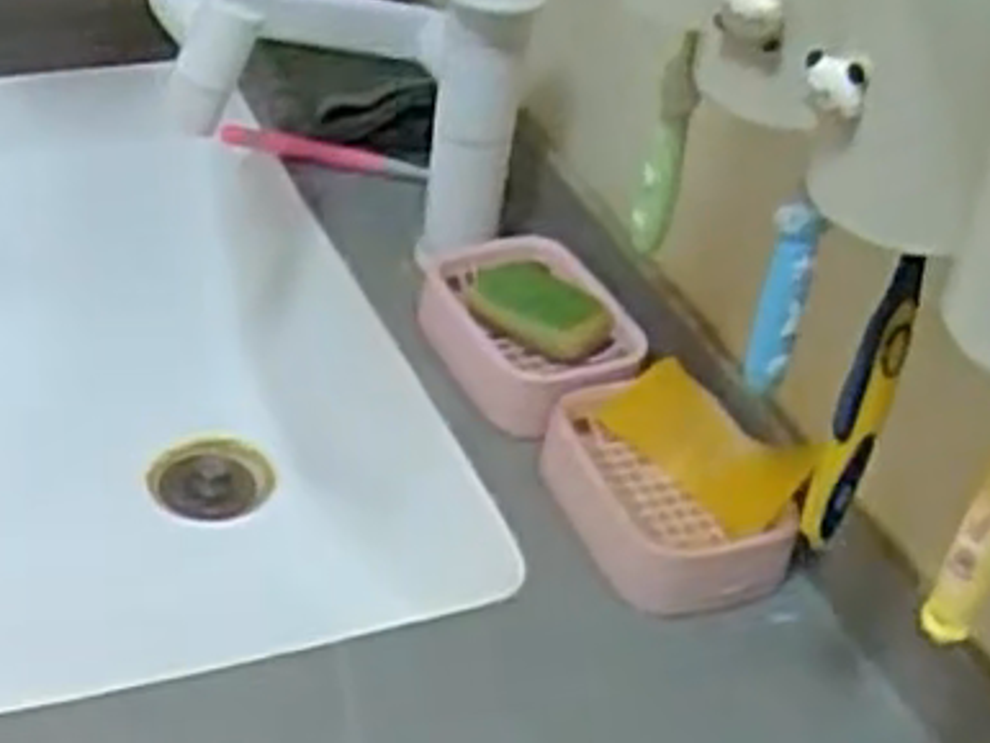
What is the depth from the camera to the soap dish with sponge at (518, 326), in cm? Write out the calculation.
Edge pixels: (426, 264), (544, 431)
Actual span across the line of sight ≈ 11.1 cm
Apparent span = sqrt((544 - 426)^2 + (431 - 264)^2) = 204 px
Focal length ≈ 1570 px
Depth = focal length * actual span / apparent span = 1570 * 11.1 / 204 = 85.4 cm
